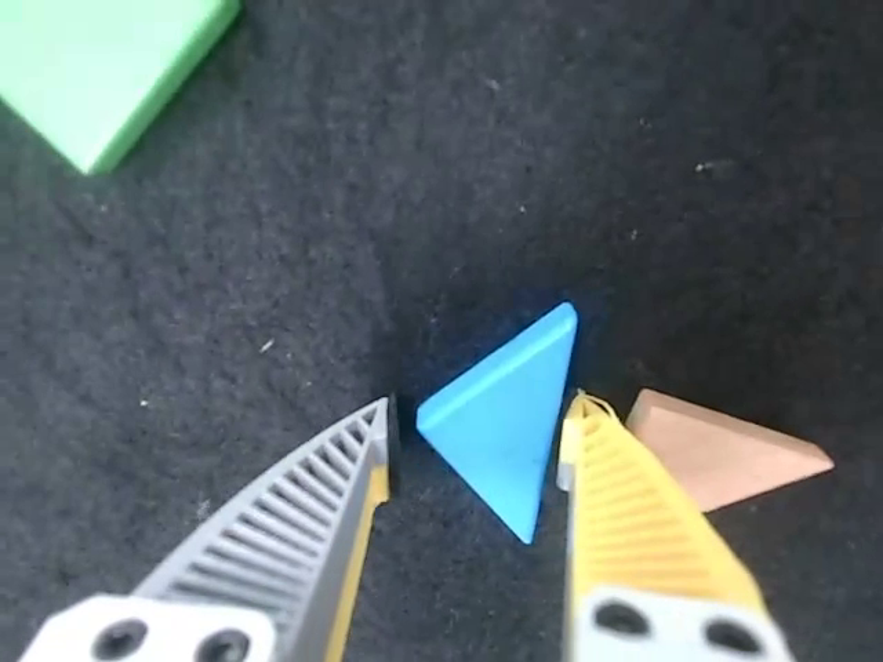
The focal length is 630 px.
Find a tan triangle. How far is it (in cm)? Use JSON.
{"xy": [725, 457], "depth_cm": 11.2}
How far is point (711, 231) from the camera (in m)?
0.10
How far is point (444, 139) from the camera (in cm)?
10.1
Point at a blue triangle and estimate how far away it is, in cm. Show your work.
Location: (504, 406)
Edge pixels: (428, 398), (556, 425)
Size in pixels = √((556 - 428)² + (425 - 398)²) = 131 px
Actual size ≈ 2.4 cm
Distance from the camera = focal length · actual size / size in pixels = 630 · 2.4 / 131 = 11.5 cm
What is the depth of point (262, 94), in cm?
9.9
